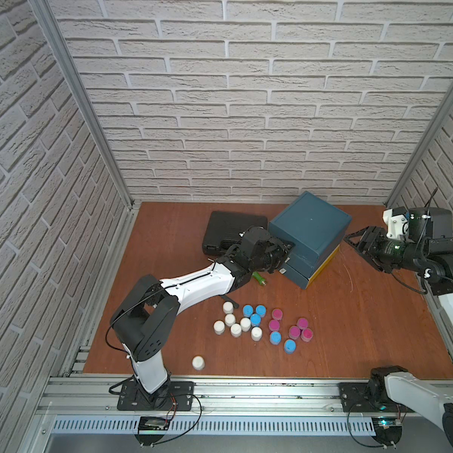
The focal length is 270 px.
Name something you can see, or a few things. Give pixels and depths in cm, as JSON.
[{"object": "black plastic tool case", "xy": [217, 225], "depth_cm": 108.8}]
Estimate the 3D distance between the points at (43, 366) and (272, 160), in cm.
99.9
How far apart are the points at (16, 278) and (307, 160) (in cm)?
99.6
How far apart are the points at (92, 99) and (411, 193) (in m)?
1.243
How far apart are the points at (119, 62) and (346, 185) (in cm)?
95.8
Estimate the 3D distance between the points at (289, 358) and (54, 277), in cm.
72.4
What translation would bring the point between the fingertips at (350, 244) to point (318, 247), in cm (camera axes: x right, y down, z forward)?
-5.2, 1.6, 11.1
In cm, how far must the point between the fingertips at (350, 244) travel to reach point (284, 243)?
19.8
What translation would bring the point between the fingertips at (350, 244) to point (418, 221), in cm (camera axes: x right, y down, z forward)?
5.4, -5.3, -18.6
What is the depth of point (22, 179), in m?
0.660
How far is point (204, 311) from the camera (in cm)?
91.6
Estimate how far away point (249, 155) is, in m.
1.081
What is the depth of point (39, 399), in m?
0.745
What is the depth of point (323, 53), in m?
0.802
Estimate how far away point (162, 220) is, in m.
1.172
